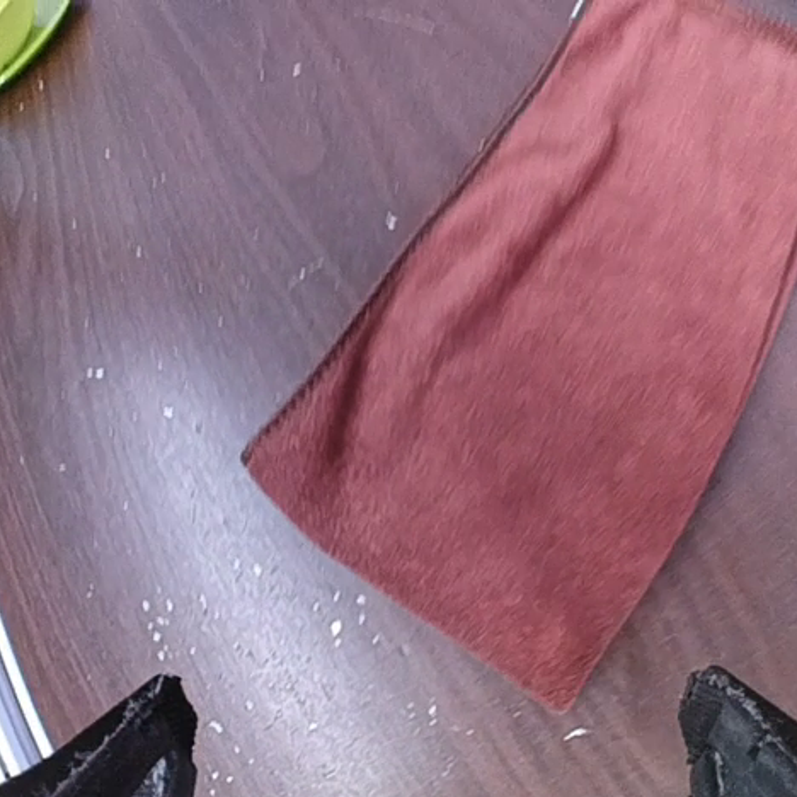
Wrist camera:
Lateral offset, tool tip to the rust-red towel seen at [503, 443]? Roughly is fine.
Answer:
Right: 1 inch.
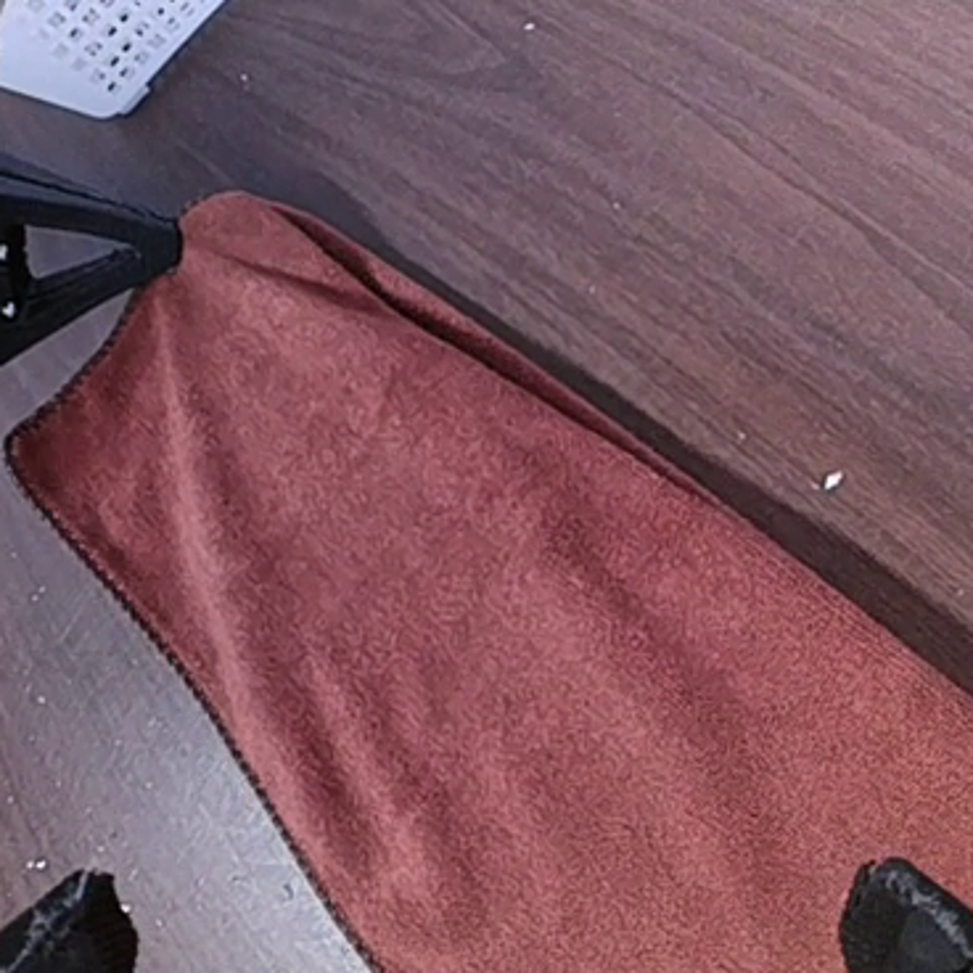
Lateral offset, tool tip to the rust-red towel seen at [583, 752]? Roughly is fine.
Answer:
Right: 1 inch.
